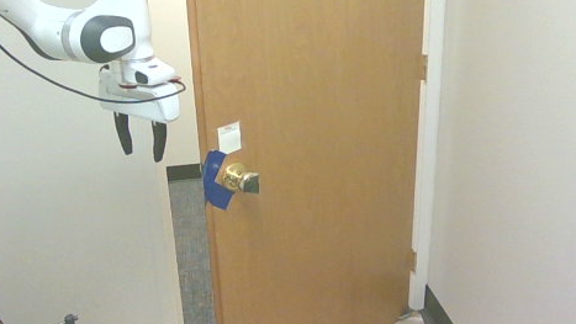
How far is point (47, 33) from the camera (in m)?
0.84
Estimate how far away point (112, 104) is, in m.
1.00
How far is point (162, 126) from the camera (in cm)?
97.7
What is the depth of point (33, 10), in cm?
83.4
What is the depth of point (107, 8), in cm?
85.3
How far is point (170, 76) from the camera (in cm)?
94.1
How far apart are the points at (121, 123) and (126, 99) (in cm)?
7.1
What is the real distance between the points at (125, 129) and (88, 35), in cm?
27.3
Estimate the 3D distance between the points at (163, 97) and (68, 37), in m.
0.19
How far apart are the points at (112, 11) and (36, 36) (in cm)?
13.7
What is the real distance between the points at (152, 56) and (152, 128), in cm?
14.6
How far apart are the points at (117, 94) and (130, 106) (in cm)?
3.8
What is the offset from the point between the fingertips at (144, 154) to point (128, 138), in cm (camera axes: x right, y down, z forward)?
-3.7, -3.4, 0.7
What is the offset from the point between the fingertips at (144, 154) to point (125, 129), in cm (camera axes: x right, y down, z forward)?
-4.0, -5.3, -0.6
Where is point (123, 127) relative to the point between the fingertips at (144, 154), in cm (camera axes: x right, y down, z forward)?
-4.1, -5.8, -1.0
